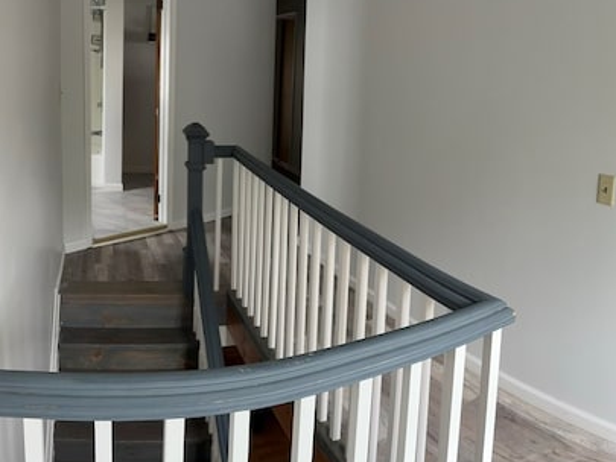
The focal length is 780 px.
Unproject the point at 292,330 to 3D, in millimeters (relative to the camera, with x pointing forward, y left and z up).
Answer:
(3011, 59, -385)

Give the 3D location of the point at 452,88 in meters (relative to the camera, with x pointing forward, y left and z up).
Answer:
(4.02, -0.73, 0.72)

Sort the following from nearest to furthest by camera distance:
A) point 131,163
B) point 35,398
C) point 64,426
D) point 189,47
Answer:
1. point 35,398
2. point 64,426
3. point 189,47
4. point 131,163

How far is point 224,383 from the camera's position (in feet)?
4.01

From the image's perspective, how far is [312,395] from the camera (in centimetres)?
130

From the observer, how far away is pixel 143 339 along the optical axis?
438 centimetres

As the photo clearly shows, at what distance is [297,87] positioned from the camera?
31.2 feet

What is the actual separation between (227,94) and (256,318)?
3268 millimetres

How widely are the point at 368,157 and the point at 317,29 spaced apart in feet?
2.97

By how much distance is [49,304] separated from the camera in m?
3.98

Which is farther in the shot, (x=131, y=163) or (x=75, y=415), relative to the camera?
(x=131, y=163)

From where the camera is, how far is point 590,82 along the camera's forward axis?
3171mm

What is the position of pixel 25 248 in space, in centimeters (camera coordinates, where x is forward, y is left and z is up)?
(281, 103, -6)

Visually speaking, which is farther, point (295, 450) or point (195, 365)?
point (195, 365)

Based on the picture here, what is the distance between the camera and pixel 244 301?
13.1 feet

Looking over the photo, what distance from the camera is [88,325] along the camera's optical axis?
14.6ft

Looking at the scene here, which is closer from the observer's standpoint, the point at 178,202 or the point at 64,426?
the point at 64,426

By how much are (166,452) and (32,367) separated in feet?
6.67

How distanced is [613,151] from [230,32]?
13.3 feet

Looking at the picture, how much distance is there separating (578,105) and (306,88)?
7.31 ft

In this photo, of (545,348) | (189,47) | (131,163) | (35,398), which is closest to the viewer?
(35,398)

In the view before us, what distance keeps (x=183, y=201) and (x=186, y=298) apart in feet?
6.48

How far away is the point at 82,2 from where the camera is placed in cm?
537
